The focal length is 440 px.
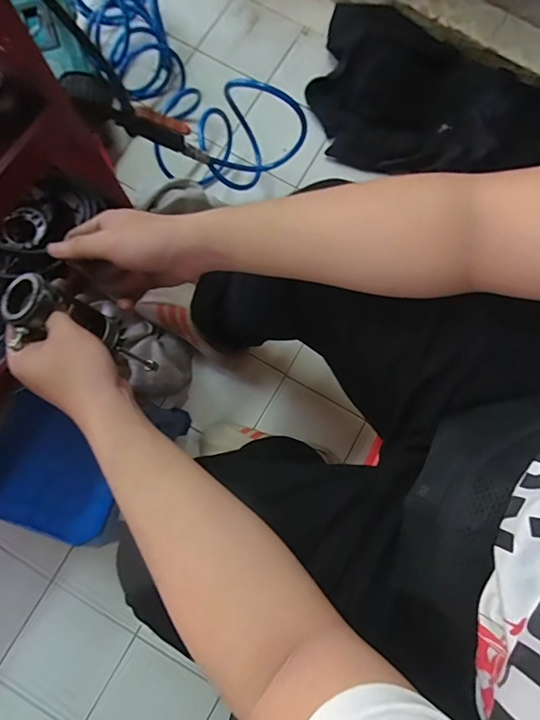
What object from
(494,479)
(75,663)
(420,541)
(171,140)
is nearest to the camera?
(494,479)

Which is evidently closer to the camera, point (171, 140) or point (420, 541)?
point (420, 541)

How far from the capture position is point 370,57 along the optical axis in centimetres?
110.8

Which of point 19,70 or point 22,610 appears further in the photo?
point 22,610

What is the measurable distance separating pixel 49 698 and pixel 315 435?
0.75 metres

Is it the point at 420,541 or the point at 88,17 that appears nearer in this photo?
the point at 420,541

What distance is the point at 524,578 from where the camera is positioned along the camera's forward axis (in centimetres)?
25.9

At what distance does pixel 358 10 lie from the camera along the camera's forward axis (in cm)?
116.6

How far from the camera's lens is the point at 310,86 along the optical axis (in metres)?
1.10

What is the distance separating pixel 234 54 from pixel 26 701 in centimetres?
161.1

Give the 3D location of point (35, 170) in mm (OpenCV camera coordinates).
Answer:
(-514, -415, 957)

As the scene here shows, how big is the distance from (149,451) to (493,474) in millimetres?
261

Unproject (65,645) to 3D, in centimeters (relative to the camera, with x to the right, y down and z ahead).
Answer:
(-41.4, 57.7, 88.5)

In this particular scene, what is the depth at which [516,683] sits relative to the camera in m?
0.22

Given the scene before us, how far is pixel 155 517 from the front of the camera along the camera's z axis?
13.07 inches

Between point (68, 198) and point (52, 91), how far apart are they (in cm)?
37.2

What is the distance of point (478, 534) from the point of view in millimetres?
291

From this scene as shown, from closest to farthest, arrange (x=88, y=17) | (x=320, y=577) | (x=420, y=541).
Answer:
(x=420, y=541), (x=320, y=577), (x=88, y=17)

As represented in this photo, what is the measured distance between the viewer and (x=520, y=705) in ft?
0.69

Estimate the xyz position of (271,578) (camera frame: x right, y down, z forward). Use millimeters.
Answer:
(1, 164, 329)

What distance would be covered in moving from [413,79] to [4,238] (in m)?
1.03

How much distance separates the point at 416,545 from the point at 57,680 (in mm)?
913

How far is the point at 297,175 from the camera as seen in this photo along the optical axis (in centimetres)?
108.3
